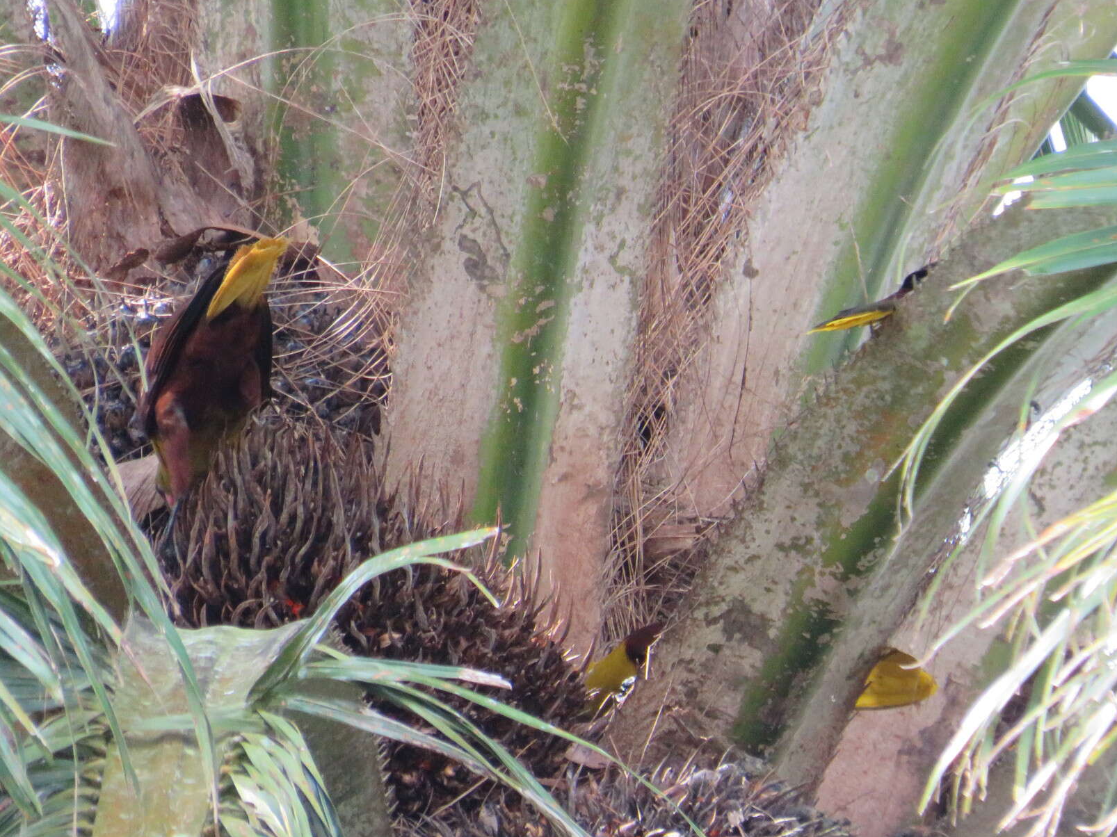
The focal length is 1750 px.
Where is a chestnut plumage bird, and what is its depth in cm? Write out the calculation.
Pixel: (211, 366)
Edge pixels: (162, 491), (261, 238)
Size in pixels = sqrt((261 - 162)**2 + (491 - 238)**2) = 272 px
True size ~ 31.0 cm
Depth = focal length * true size / size in pixels = 1750 * 31.0 / 272 = 199.4 cm
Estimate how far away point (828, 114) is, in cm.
216.6
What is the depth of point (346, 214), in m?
2.379
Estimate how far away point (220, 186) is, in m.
2.380
